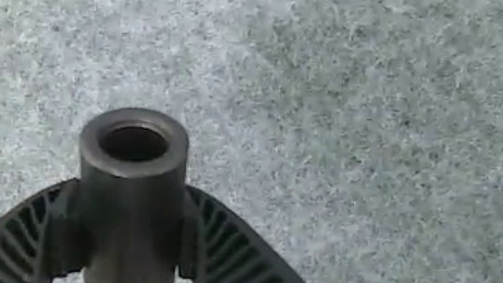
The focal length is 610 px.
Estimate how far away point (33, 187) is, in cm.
22.0
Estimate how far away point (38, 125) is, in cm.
22.3
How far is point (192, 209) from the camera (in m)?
0.12
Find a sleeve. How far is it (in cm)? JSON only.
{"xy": [133, 223], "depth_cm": 11.4}
